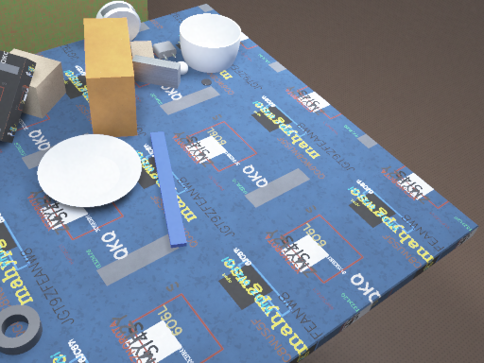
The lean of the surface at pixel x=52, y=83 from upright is 0°.
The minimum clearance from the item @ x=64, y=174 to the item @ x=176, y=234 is 1 inch.
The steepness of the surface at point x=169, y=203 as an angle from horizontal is 1°.
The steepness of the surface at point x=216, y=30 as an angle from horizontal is 83°.
